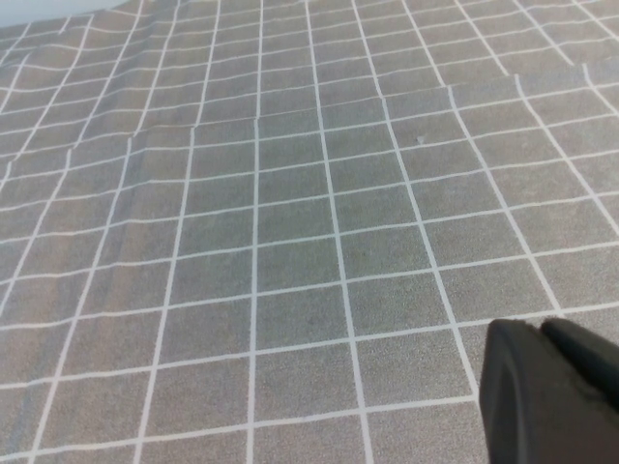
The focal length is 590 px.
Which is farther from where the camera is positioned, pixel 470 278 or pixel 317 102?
pixel 317 102

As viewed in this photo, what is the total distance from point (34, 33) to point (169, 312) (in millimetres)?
548

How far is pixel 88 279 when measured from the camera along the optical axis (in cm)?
37.4

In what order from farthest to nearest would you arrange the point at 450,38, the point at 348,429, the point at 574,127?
the point at 450,38 → the point at 574,127 → the point at 348,429

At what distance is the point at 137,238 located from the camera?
394mm

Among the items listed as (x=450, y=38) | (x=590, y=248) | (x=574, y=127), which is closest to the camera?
(x=590, y=248)

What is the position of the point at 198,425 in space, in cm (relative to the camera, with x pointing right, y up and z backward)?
(-5.1, -8.7, -28.2)

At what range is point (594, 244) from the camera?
33.8 centimetres

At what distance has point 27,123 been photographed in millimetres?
545

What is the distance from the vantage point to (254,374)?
29.9 cm

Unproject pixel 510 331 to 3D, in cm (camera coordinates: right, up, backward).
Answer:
(3.6, -1.5, -10.5)

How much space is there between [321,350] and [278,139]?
8.41 inches

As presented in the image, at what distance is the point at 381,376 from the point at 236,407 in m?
0.072

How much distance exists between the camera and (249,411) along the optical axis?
284mm

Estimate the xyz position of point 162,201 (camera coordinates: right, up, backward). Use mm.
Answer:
(-103, 31, -421)

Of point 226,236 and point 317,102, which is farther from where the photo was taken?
point 317,102

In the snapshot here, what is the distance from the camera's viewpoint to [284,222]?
387 mm

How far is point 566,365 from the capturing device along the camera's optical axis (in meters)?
0.092

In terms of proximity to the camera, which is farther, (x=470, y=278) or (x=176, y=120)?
(x=176, y=120)

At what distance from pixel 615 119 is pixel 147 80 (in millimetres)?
416

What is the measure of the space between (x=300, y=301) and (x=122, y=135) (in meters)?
0.265

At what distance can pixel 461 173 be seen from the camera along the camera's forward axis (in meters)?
0.402

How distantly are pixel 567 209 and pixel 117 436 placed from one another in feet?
0.939
